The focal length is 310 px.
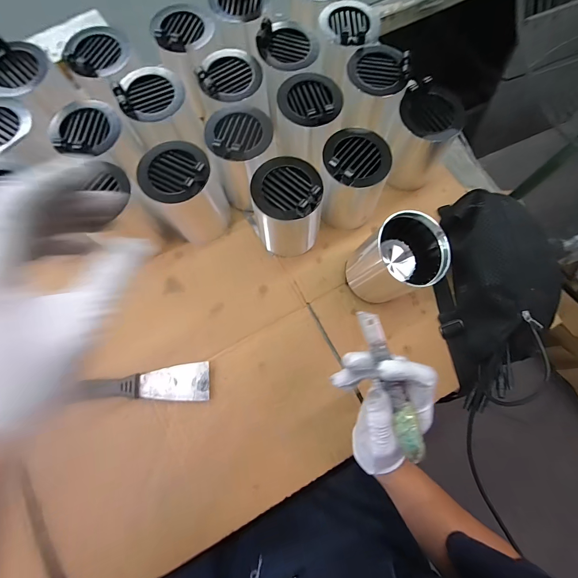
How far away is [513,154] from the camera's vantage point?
4.437ft

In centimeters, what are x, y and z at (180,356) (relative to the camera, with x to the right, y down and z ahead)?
(-14.7, 9.3, 42.9)

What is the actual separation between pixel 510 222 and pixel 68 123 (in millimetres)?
559

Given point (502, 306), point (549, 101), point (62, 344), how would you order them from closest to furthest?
point (62, 344)
point (502, 306)
point (549, 101)

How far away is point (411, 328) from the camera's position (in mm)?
427

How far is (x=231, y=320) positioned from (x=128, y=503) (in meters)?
0.26

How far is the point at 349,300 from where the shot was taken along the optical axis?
447 mm

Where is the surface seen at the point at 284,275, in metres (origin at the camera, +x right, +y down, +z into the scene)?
(-0.005, -0.020, 0.460)

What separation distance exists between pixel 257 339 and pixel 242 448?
14.1 cm

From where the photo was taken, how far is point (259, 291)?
1.481 ft

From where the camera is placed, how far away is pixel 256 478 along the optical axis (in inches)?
15.19

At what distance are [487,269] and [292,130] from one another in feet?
1.07

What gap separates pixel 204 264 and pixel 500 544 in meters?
0.52

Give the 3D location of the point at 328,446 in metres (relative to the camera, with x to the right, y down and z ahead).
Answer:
(0.052, 0.207, 0.396)

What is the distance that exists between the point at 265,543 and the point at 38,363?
1.400 ft

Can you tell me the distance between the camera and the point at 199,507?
1.264 ft

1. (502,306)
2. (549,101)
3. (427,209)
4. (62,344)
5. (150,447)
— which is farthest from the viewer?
(549,101)

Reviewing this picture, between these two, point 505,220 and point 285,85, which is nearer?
point 505,220

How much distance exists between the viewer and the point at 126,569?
37.4 cm

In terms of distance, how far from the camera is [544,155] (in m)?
1.25

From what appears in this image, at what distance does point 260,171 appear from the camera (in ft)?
1.25

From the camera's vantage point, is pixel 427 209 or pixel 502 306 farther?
pixel 427 209

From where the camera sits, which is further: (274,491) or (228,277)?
(228,277)
